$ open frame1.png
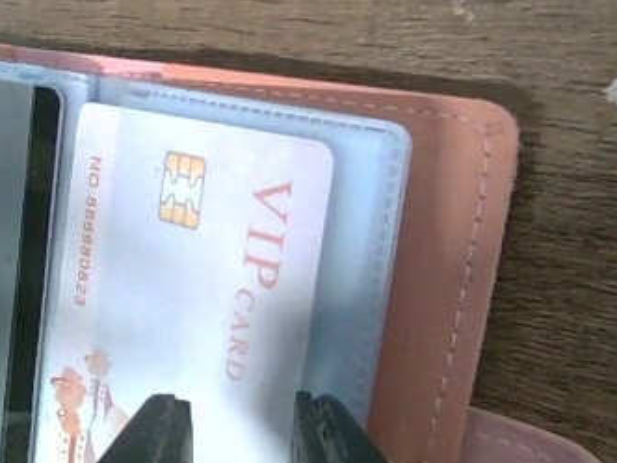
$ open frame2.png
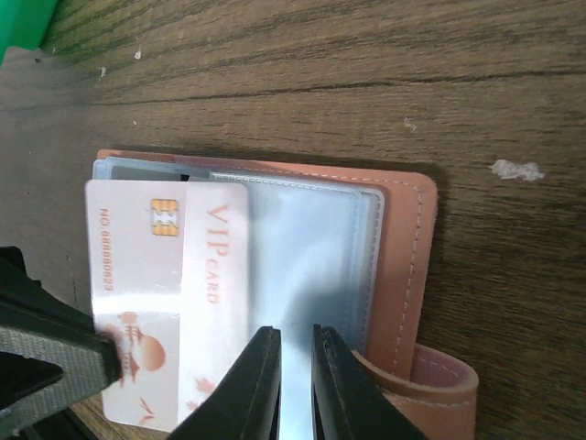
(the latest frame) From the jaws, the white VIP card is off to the left as seen in the photo.
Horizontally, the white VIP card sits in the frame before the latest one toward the left.
